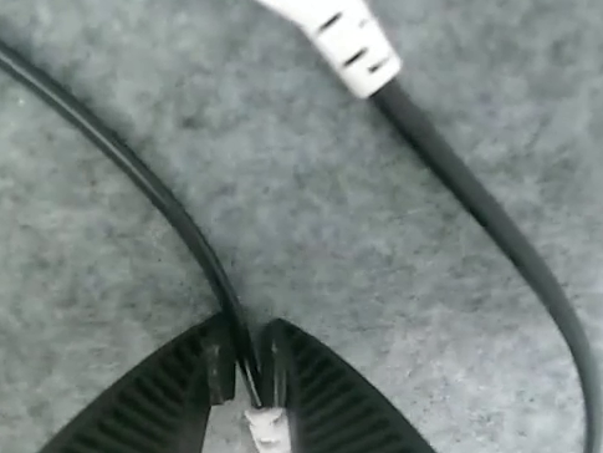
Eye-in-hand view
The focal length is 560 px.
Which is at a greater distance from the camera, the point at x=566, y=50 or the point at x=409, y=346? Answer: The point at x=409, y=346 is farther.
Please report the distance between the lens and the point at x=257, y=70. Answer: About 0.099 m from the camera.
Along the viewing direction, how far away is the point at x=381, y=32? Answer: Close to 0.098 m.
